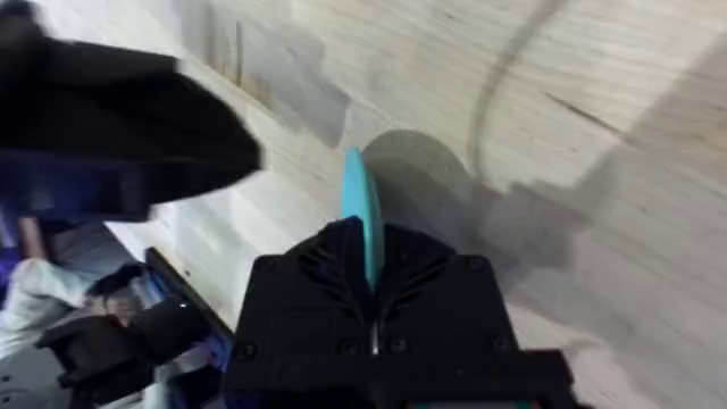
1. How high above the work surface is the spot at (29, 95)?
It's 5 in up.
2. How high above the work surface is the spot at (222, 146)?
It's 3 in up.
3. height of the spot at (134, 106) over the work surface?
Its height is 4 in.
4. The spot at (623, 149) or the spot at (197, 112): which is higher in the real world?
The spot at (197, 112) is higher.
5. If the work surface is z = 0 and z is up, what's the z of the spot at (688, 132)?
Its height is 0 in.
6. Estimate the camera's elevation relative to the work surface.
It's 7 in up.
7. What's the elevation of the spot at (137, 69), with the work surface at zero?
Its height is 3 in.
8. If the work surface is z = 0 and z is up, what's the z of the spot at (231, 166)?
It's 3 in up.
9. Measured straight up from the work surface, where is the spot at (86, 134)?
It's 5 in up.
